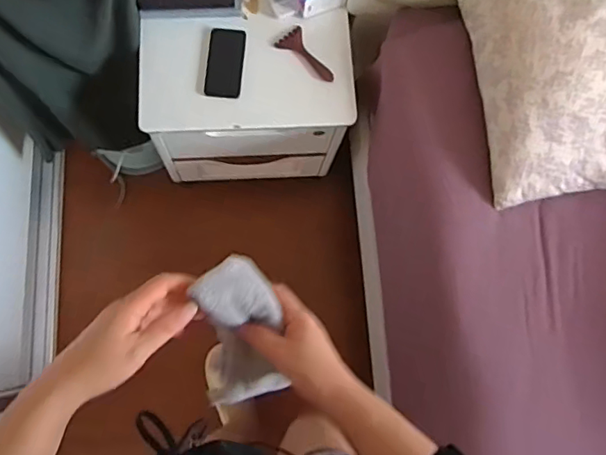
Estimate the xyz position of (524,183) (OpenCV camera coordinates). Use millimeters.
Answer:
(390, -79, 950)

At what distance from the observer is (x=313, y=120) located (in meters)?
1.076

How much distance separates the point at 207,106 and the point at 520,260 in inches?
26.19

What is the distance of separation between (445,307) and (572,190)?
309mm

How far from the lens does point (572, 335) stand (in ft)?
3.147

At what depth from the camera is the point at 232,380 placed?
50.9cm

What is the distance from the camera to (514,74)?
93.5cm

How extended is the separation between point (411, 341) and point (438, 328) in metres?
0.087

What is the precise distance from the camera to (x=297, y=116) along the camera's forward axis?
106.8 cm

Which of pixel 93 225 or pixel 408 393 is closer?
pixel 408 393

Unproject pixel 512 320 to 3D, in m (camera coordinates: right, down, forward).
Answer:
(0.362, 0.160, 0.938)

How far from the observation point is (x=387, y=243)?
1120 millimetres

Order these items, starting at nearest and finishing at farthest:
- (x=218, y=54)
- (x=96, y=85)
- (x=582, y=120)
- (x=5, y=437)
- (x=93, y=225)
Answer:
(x=5, y=437) < (x=582, y=120) < (x=218, y=54) < (x=96, y=85) < (x=93, y=225)

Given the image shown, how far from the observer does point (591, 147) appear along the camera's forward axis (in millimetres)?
947

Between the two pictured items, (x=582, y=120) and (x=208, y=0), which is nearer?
(x=582, y=120)

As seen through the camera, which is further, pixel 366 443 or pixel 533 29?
pixel 533 29

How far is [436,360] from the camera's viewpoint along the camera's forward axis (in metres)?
1.039

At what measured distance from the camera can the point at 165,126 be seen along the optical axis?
41.55 inches

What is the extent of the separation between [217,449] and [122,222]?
111.7 cm

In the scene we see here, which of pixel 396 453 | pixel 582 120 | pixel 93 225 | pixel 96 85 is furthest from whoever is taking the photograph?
pixel 93 225

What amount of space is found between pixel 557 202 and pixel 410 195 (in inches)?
10.46

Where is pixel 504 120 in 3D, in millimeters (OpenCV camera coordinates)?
(352, -190, 939)

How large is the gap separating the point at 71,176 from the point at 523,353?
121.7cm
